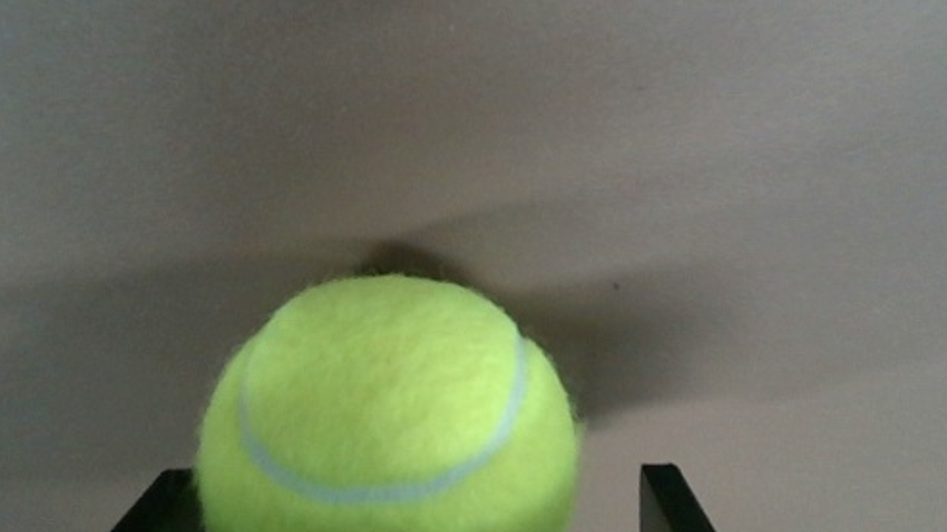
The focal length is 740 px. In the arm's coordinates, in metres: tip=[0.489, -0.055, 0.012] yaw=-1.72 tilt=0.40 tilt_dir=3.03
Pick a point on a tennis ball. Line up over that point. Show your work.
Tennis ball: pixel (391, 464)
Spot straight below the gripper: (424, 420)
Offset right in the image ≈ -0.002 m
Offset up in the image ≈ 0.045 m (measured in the arm's xy plane; from this camera angle, the point appears below the landing spot)
Image right, in the arm's axes = (cos(yaw), sin(yaw)) = (cos(-1.72), sin(-1.72)) = (-0.149, -0.989)
Image up, in the arm's axes = (-sin(yaw), cos(yaw)) = (0.989, -0.149)
Move = offset right × image right + offset up × image up = -0.002 × (-0.149, -0.989) + 0.045 × (0.989, -0.149) = (0.045, -0.005) m
Target = tip + move = (0.489, -0.055) + (0.045, -0.005) = (0.534, -0.060) m
Length of the move = √(0.045² + (-0.005)²) = 0.045 m
Lined up to begin with (within 0.02 m)? 0.045 ≥ 0.02, so no
